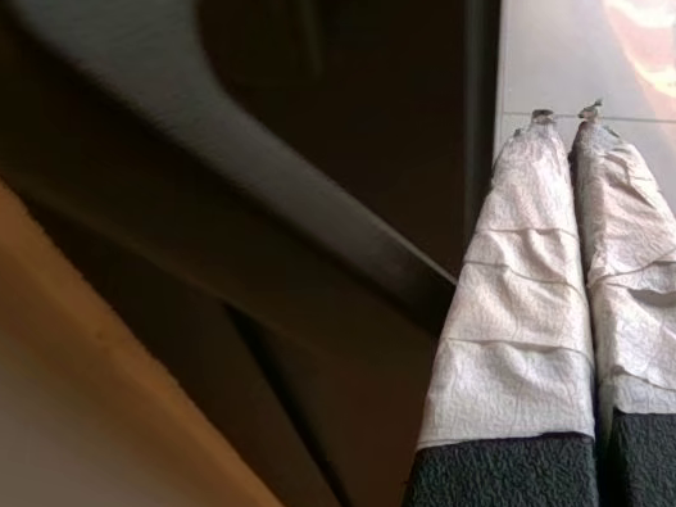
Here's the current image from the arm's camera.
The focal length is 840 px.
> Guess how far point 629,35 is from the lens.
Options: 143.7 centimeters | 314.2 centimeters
143.7 centimeters
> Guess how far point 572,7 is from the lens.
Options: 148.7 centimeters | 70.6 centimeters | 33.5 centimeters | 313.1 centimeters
148.7 centimeters
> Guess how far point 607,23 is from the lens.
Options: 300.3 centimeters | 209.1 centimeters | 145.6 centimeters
145.6 centimeters
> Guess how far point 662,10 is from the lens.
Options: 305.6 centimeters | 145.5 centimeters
145.5 centimeters
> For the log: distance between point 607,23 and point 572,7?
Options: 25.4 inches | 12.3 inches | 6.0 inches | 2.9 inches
2.9 inches
